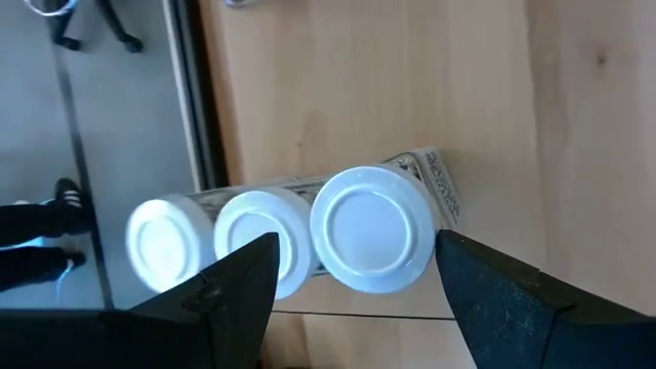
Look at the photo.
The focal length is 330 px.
Operator: Distance between end-effector fingertips and the white lid at (264, 210), in cm? Tell me briefly.
Robot: Approximately 3.9 cm.
